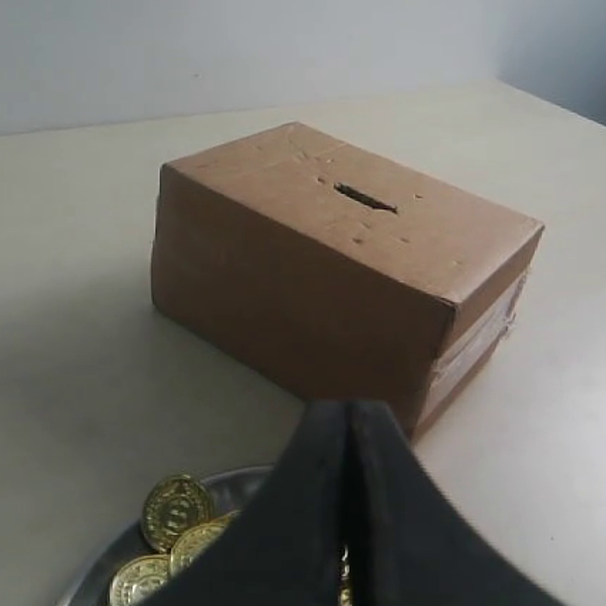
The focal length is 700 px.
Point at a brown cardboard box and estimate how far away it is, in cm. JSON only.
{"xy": [347, 274], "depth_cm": 35.8}
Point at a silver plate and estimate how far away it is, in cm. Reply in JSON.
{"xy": [233, 488], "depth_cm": 33.5}
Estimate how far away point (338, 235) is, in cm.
37.0
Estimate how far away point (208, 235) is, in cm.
40.4
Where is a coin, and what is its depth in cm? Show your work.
Pixel: (180, 504)
Edges: (154, 486), (186, 528)
Size in pixels = √((186 - 154)² + (528 - 486)²) = 53 px
True size ≈ 2.3 cm
Depth = focal length · true size / size in pixels = 700 · 2.3 / 53 = 30.4 cm
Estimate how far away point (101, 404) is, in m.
0.384
